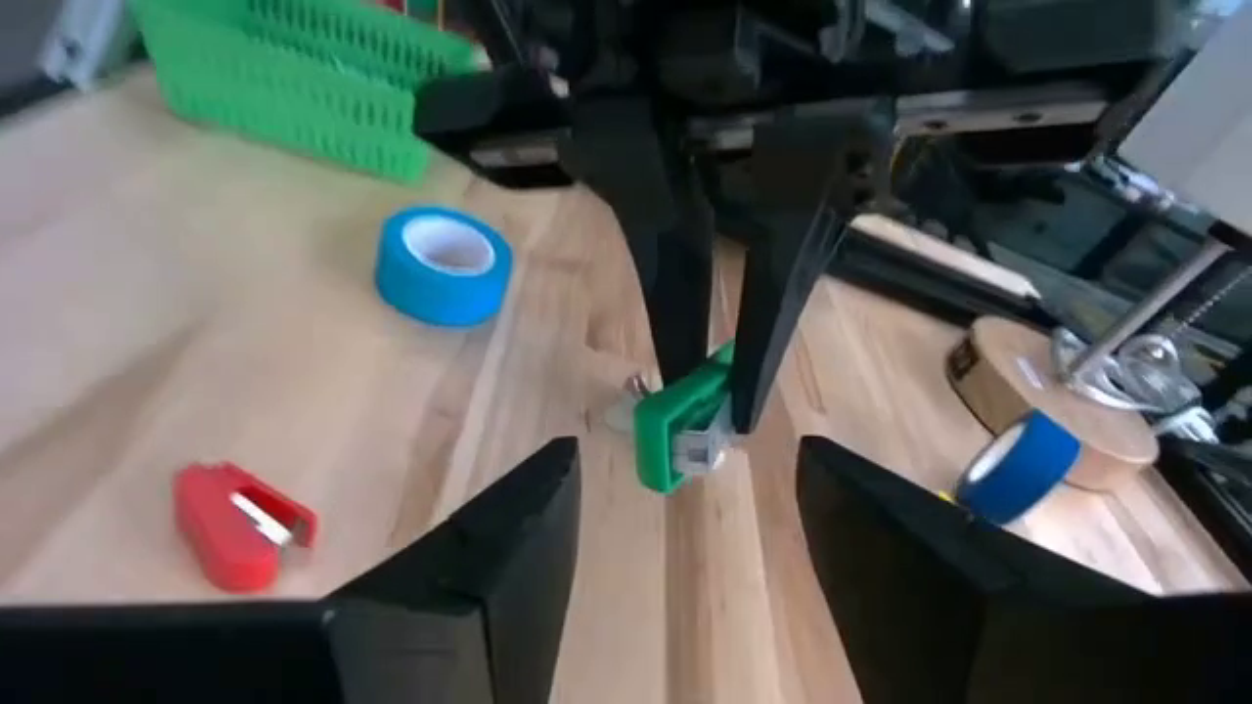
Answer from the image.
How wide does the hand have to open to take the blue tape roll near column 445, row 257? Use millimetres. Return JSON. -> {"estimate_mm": 59}
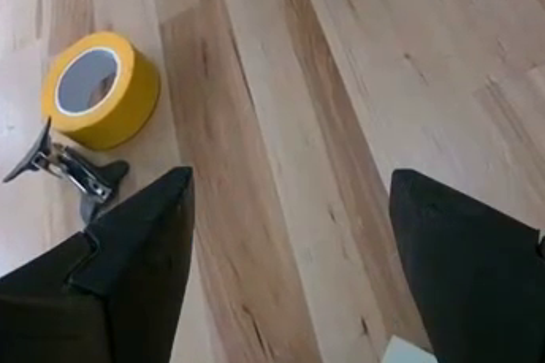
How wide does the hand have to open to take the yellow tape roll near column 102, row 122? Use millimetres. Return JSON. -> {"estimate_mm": 58}
